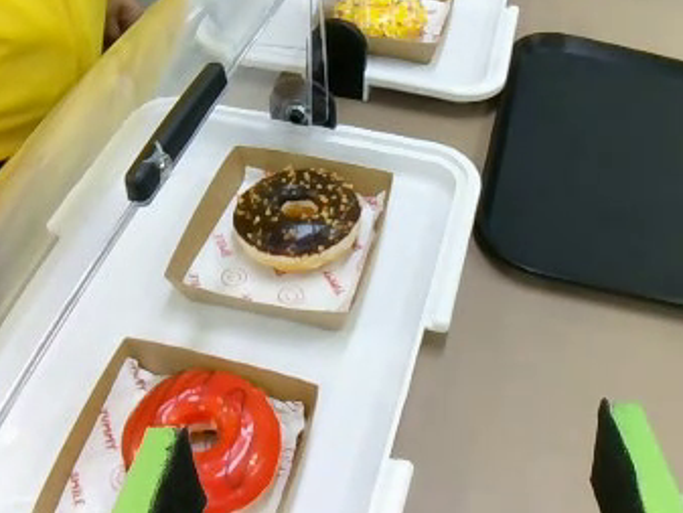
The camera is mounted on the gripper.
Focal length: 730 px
Suppose a half-photo thumbnail must include the red donut at (213, 402). Which half, right or left, should it show?
A) right
B) left
B
If I pad the canvas so the white display tray at (471, 67) ends up centred, which side needs the extra padding, left or right?
A) right
B) left
A
